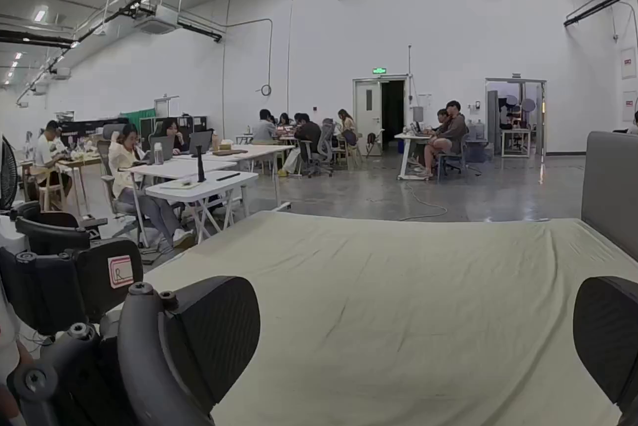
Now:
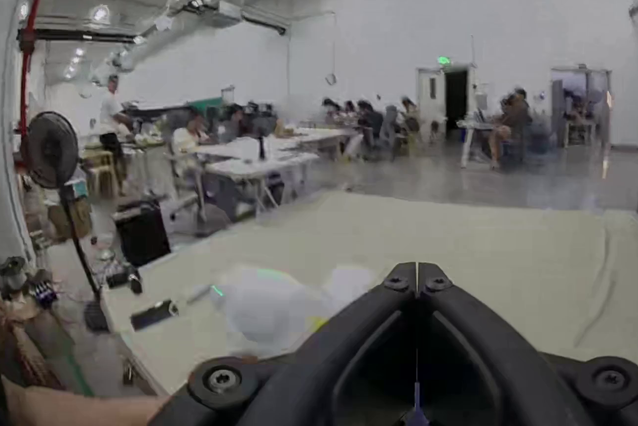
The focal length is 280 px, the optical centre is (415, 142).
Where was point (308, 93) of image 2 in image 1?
[242, 104]
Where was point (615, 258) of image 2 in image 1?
[565, 265]
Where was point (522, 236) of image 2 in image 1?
[472, 250]
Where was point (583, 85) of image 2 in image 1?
[517, 94]
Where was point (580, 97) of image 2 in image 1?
[514, 106]
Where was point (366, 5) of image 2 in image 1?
[304, 13]
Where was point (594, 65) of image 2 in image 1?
[528, 75]
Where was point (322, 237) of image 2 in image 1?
[271, 265]
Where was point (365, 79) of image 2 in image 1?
[301, 90]
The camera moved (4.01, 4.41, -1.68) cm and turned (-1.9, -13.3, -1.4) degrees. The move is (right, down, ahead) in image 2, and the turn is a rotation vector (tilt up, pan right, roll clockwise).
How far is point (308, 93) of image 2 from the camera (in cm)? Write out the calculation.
Match in image 1: (242, 104)
Lens distortion: too large to triangulate
Estimated depth ≈ 850.7 cm
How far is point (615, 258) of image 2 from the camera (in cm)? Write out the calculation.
Match in image 1: (565, 265)
Lens distortion: too large to triangulate
Estimated depth ≈ 79.5 cm
